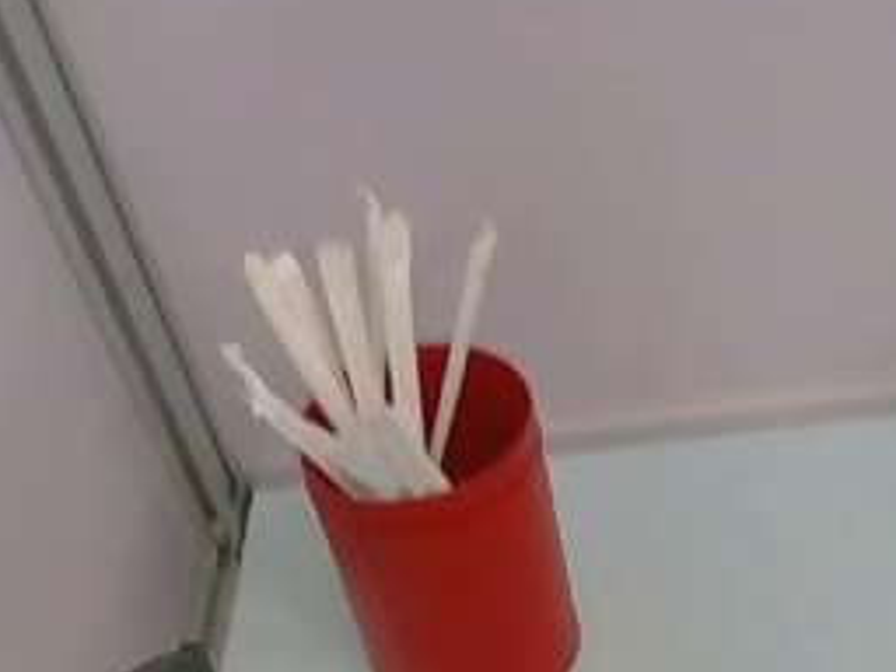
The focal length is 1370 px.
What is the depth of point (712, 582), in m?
0.701
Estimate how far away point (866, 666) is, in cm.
65.3
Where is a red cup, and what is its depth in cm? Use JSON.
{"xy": [456, 579], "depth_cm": 58.1}
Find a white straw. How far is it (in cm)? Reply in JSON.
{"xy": [488, 239], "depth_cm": 59.2}
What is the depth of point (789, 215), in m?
0.716
